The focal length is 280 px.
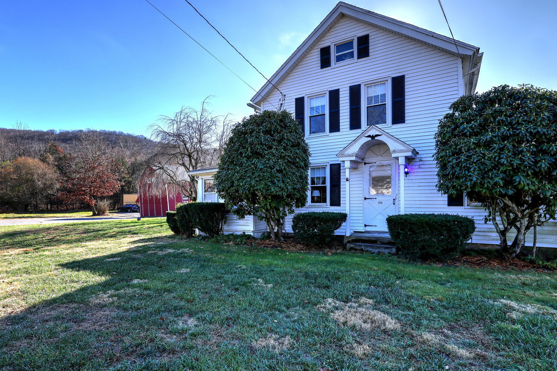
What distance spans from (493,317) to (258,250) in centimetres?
539

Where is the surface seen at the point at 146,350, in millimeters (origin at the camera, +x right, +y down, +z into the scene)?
(-1214, 1512, 2357)

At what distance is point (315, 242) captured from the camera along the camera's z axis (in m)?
7.83

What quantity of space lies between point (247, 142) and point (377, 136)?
3.74 metres

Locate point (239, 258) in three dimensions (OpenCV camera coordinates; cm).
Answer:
(-98, 181, 664)

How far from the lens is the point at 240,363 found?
7.32ft

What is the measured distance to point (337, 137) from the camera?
377 inches

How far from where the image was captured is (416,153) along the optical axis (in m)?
8.26

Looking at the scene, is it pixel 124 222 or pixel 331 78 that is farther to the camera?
pixel 124 222

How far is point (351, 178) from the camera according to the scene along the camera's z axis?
9178mm

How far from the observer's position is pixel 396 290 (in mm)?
4249

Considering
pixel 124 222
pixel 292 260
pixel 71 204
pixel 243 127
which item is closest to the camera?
pixel 292 260

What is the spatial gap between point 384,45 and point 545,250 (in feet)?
23.0

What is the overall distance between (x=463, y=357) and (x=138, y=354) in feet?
9.42

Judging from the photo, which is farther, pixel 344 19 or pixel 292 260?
pixel 344 19

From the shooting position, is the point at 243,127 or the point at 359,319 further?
the point at 243,127

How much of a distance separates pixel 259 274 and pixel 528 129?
588cm

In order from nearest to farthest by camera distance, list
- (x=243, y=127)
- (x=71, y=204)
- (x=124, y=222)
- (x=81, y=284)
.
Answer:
1. (x=81, y=284)
2. (x=243, y=127)
3. (x=124, y=222)
4. (x=71, y=204)

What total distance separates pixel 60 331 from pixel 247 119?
6.99 meters

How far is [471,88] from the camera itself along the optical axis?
9.79 meters

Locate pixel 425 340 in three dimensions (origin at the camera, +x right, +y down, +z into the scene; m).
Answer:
(1.42, 1.52, 2.74)

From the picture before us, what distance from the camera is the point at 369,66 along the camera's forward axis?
929 cm

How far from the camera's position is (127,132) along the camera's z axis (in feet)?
138
